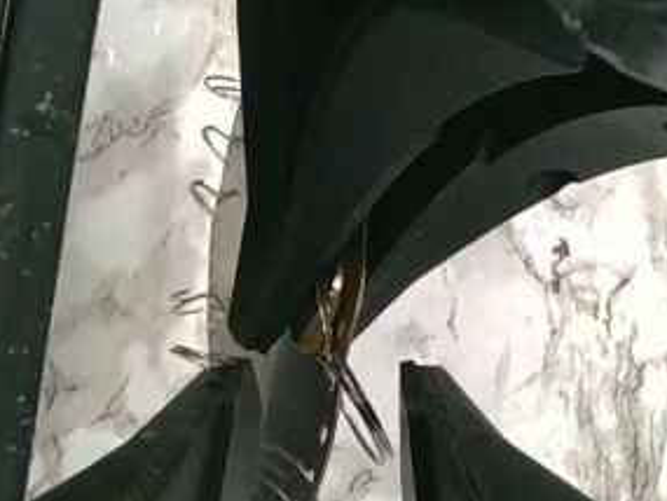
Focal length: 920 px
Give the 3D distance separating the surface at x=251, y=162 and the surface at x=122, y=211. Between the surface at x=251, y=162 and the surface at x=122, y=211, the distance is 6.6 inches.
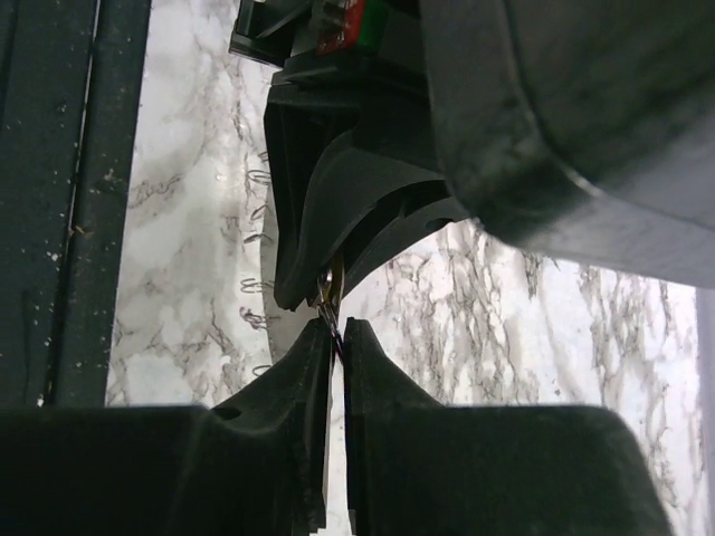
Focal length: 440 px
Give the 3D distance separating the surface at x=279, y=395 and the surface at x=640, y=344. Between the surface at x=279, y=395 and the surface at x=640, y=344, the distance is 22.9 inches.
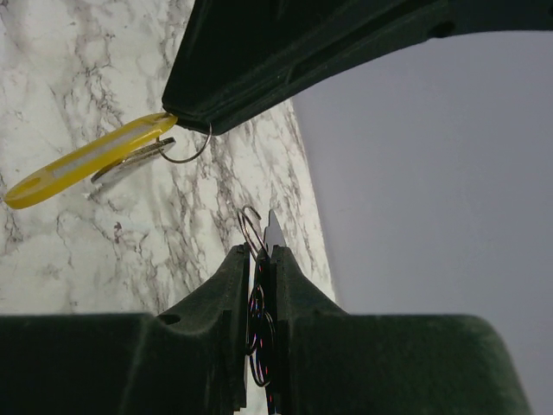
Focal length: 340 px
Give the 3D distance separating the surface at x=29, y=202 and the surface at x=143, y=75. Between the surface at x=29, y=202 and the surface at x=143, y=75, the distance is 17.8 inches.
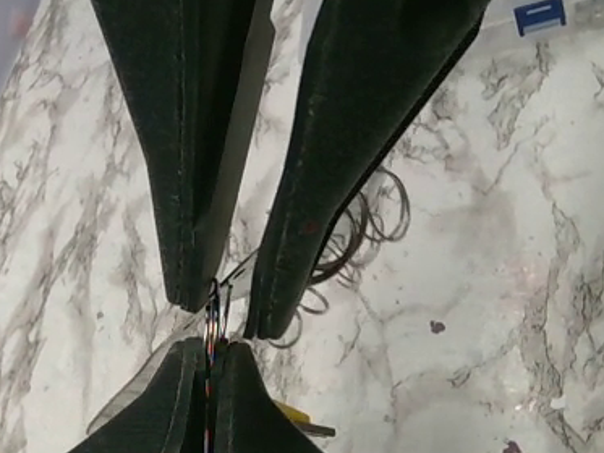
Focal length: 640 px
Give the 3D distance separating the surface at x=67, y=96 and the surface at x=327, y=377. Between the surface at x=67, y=96 and the surface at x=327, y=377, the distance is 18.1 inches.
